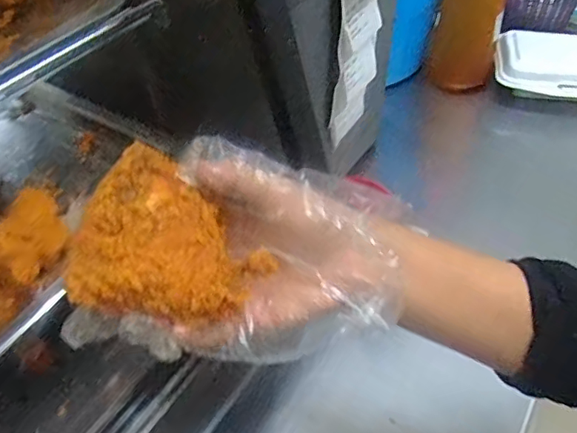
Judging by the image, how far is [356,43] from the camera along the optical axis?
50.0cm

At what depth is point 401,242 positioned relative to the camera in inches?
12.40

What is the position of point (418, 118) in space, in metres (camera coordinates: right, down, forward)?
(0.204, -0.153, 0.851)

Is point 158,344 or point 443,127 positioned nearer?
point 158,344

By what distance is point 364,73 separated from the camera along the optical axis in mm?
553

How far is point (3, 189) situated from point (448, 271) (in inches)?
14.34

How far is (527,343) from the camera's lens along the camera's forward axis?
12.33 inches

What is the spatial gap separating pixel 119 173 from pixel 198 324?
0.286ft

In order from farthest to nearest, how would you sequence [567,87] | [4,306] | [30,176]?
1. [567,87]
2. [30,176]
3. [4,306]

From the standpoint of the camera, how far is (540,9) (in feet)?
2.82

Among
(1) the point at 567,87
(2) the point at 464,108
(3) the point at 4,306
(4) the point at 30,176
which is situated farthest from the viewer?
(2) the point at 464,108

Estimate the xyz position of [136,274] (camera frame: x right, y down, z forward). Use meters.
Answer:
(-0.073, 0.028, 0.270)

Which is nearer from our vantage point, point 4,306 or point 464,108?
point 4,306

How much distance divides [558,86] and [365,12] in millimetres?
401

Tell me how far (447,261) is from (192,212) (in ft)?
0.48

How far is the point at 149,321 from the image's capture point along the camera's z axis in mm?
285

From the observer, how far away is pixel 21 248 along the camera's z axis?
1.149 ft

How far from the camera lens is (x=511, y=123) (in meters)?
0.82

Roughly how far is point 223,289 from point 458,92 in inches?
24.76

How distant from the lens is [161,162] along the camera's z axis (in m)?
0.28

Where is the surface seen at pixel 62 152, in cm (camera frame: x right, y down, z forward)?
(-19.6, -5.6, 48.5)

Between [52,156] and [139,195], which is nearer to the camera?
[139,195]

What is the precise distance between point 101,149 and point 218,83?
4.66 inches
